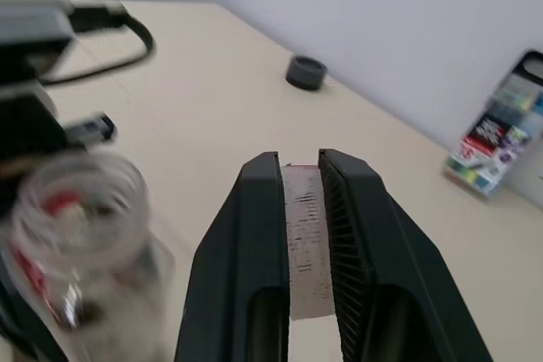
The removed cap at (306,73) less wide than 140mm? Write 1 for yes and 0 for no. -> 1
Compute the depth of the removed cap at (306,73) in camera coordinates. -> Approximately 664mm
